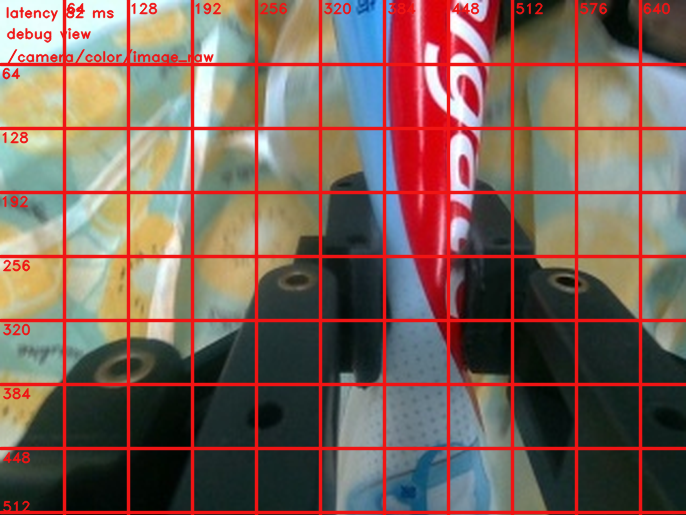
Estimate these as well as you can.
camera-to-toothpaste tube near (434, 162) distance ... 8.8 centimeters
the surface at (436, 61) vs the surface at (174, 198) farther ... the surface at (174, 198)
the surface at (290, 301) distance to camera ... 7.5 centimeters
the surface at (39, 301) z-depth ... 16.5 centimeters
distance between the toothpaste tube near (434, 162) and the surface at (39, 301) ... 14.7 centimeters
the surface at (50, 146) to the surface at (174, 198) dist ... 5.1 centimeters
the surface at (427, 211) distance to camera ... 8.9 centimeters
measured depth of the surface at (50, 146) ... 19.0 centimeters
